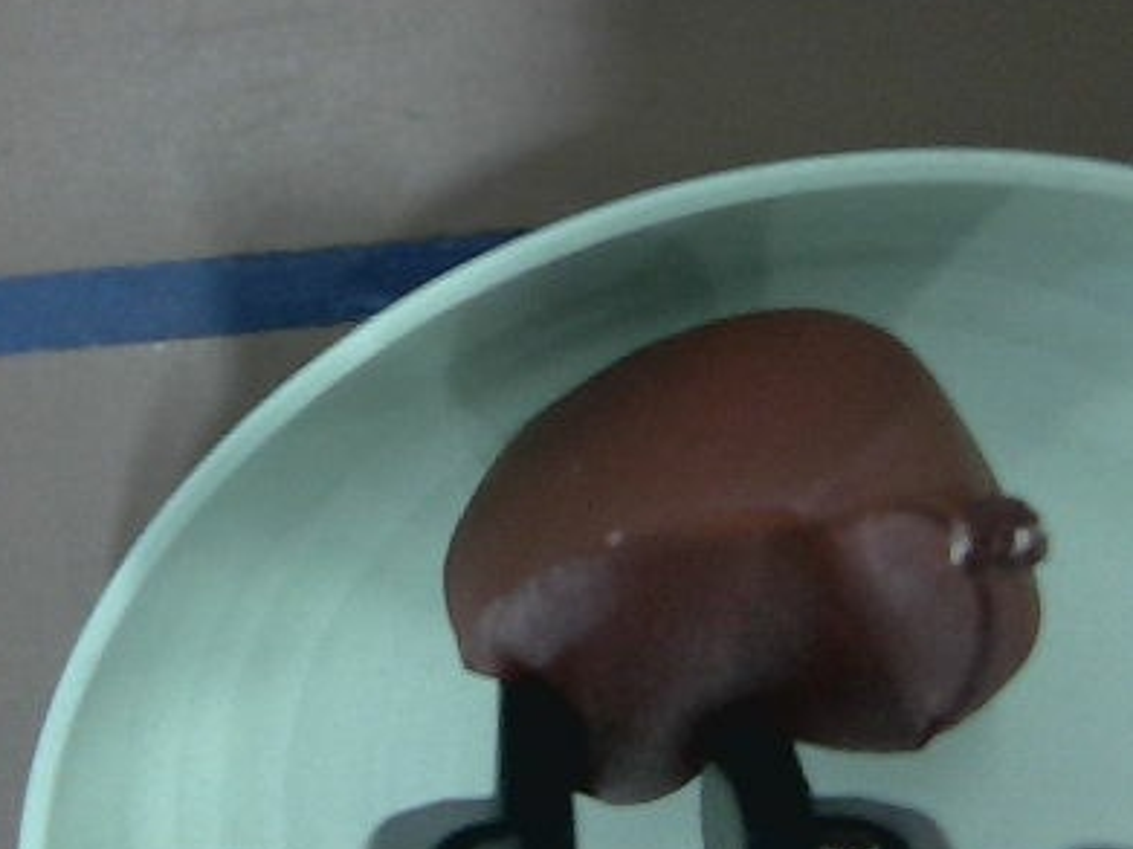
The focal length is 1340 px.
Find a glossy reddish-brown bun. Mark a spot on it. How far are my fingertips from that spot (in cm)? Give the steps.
Where the fingertips would meet: at (630, 750), depth ≈ 16.0 cm
Glossy reddish-brown bun: at (754, 525), depth ≈ 13.1 cm
Forward = object depth - fingertip depth = 13.1 - 16.0 = -2.9 cm
Right of the fingertips ≈ 1.0 cm
Down from the fingertips ≈ -3.2 cm
Total distance = √(forward² + right² + down²) = √((-2.9)² + 1.0² + (-3.2)²) = 4.4 cm
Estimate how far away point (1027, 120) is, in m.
0.16
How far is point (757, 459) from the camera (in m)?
0.13
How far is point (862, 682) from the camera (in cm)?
13.3
